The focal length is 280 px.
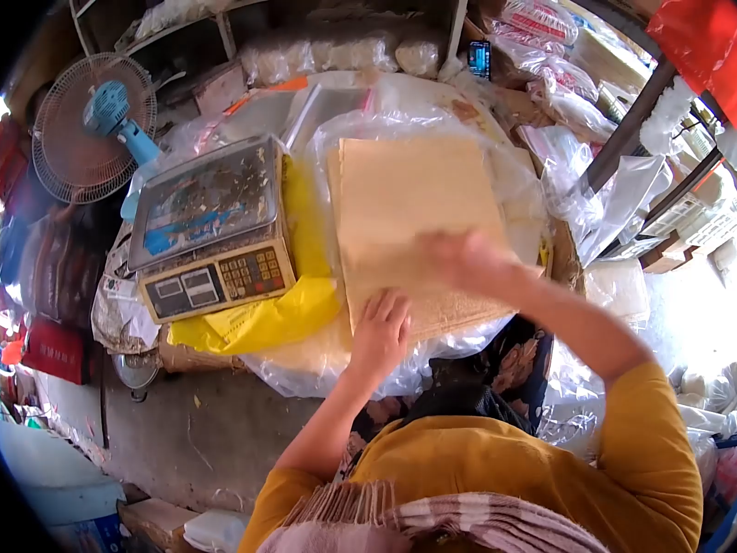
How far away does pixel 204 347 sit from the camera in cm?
43.8

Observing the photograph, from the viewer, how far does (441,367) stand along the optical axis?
94.0 cm

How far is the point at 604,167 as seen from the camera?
0.352 meters

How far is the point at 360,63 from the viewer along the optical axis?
72.3 centimetres

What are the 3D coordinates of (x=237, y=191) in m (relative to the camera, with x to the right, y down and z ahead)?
(-0.240, -0.151, 0.457)

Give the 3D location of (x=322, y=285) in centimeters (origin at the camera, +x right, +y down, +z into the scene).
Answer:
(-7.4, 1.4, 45.4)

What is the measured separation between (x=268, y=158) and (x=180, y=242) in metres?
0.224

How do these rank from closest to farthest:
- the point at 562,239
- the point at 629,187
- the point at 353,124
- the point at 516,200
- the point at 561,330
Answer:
the point at 561,330 → the point at 629,187 → the point at 562,239 → the point at 516,200 → the point at 353,124

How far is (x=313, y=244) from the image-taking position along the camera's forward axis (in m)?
0.513

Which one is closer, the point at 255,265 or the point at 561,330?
the point at 561,330

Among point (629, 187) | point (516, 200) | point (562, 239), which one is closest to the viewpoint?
point (629, 187)

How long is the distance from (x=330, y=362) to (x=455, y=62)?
0.878m

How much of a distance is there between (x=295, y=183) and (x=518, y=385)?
2.026 feet

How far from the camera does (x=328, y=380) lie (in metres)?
0.442

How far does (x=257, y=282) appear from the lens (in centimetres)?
46.3

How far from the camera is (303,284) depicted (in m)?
0.446

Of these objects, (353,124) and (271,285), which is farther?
(353,124)

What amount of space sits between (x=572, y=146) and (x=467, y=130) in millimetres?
284

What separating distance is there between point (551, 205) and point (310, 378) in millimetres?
550

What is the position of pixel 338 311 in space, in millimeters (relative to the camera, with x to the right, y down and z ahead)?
(-49, 58, 466)

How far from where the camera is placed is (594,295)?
0.603 meters

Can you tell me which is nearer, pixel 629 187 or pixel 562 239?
pixel 629 187

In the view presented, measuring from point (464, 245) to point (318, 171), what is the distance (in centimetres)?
33.5
